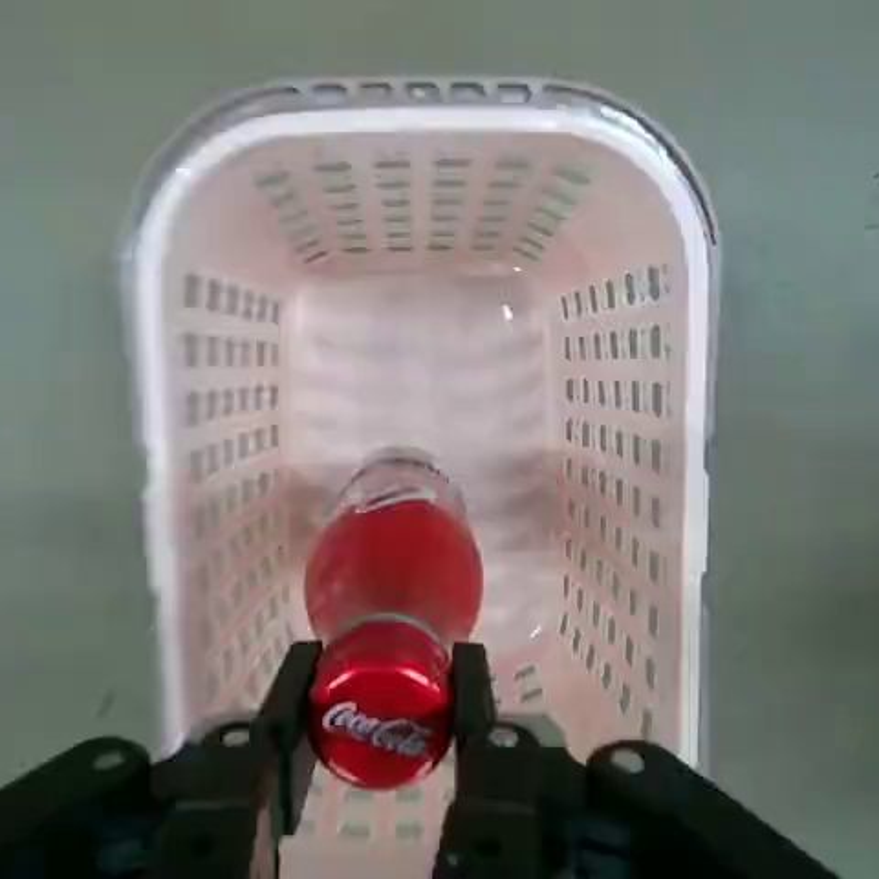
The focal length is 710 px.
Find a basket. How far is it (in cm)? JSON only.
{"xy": [464, 270], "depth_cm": 39.6}
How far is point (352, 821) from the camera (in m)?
0.310
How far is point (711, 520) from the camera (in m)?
0.427
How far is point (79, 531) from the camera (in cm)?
41.7
